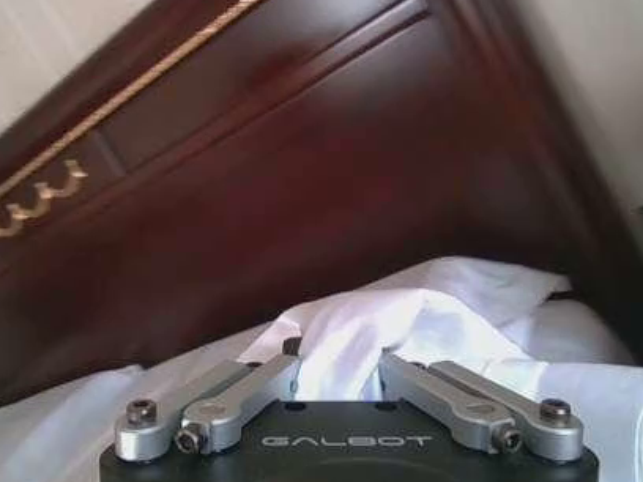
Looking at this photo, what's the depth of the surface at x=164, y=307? About 115.6 centimetres from the camera.
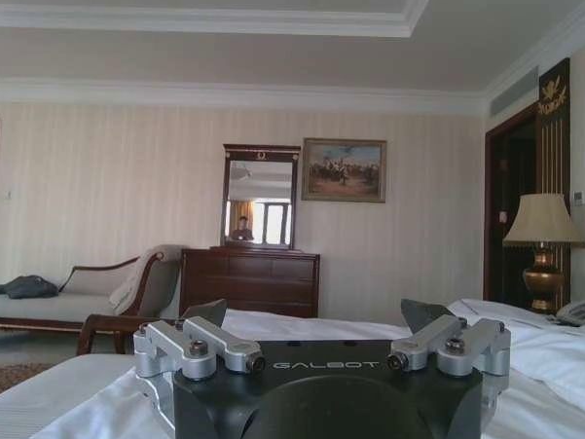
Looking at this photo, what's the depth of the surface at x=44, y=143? About 375.5 centimetres from the camera.
